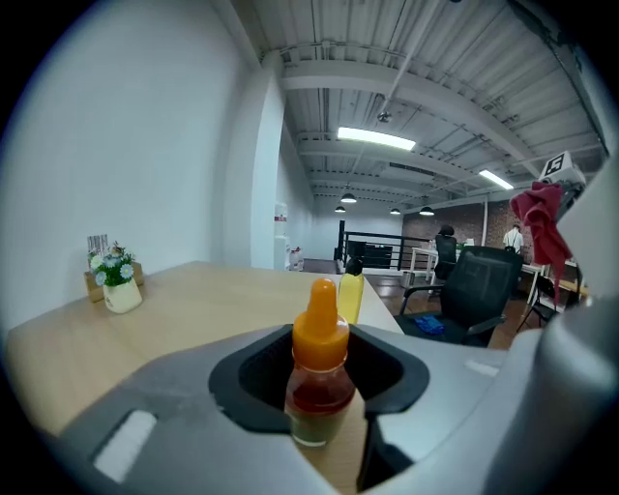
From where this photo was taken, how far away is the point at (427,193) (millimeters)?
~3857 mm
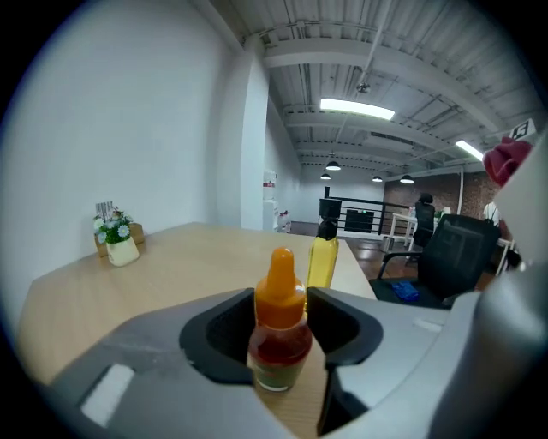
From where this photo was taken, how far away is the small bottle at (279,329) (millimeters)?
~87 mm
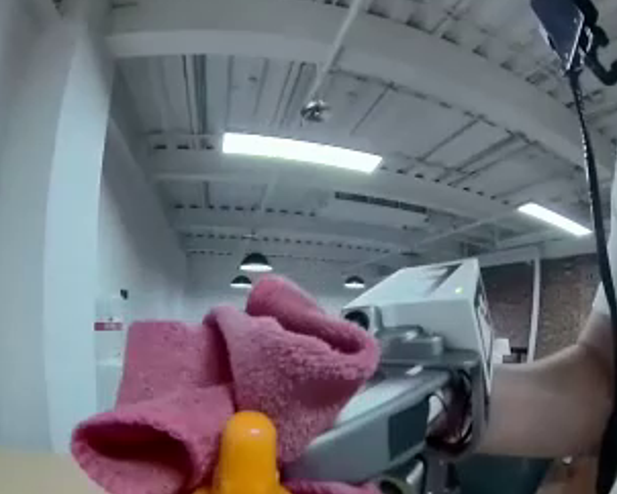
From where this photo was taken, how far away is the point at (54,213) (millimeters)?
~997 mm
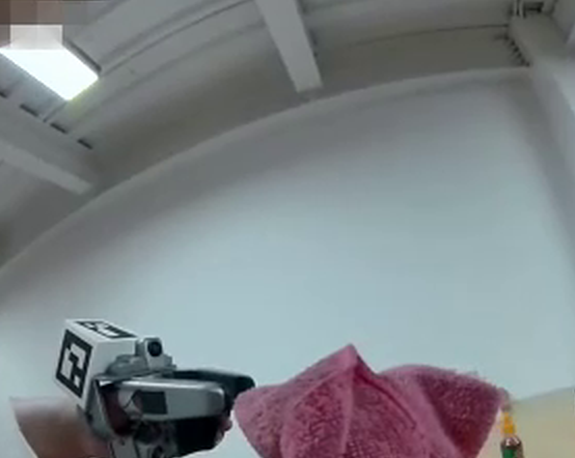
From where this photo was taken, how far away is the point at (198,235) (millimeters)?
~1988 mm
